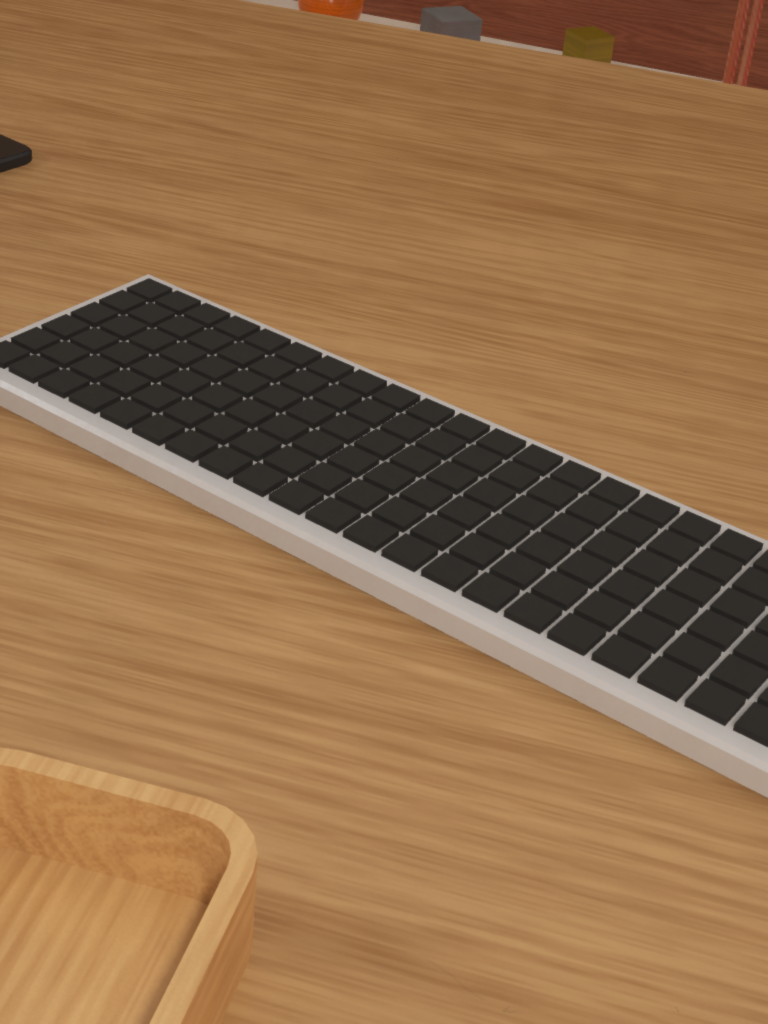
The depth of the keyboard seen at (421, 510) is 649 millimeters.
Between pixel (570, 410) and pixel (518, 572), the one more in the foreground is pixel (518, 572).
Of pixel (150, 832) and pixel (541, 628), the more remote from the camera is pixel (541, 628).
